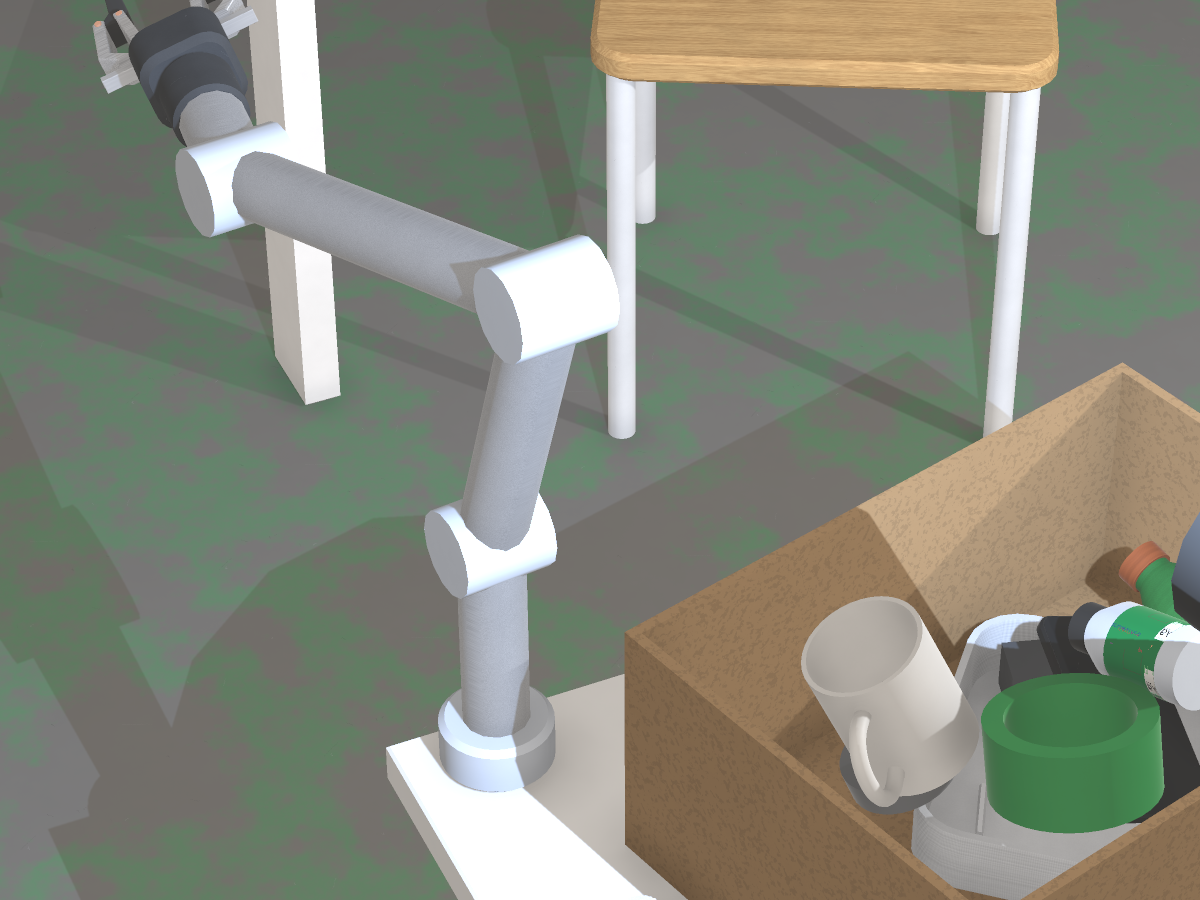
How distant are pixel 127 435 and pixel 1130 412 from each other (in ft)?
5.277

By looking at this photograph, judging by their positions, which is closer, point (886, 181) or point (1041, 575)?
point (1041, 575)

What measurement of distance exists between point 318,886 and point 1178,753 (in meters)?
1.191

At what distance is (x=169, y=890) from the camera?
10.131 ft

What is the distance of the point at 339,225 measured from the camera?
198.0 cm

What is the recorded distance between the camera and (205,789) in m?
3.186

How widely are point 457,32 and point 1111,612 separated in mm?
2273

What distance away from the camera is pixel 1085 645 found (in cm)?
205.8

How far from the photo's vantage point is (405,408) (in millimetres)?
3620

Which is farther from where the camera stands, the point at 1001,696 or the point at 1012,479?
the point at 1012,479

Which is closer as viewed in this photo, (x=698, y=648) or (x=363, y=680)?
(x=698, y=648)

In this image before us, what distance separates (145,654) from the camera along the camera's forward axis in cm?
332.9

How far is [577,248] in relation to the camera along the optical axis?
186.4 cm

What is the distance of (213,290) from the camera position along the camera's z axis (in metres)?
3.783

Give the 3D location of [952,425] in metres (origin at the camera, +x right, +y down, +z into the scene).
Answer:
(0.359, -0.025, 3.593)

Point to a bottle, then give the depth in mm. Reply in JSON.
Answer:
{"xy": [1141, 649], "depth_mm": 2010}

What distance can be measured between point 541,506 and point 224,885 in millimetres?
1141

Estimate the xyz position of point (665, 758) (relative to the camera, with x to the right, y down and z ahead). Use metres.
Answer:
(0.038, 0.177, 2.025)
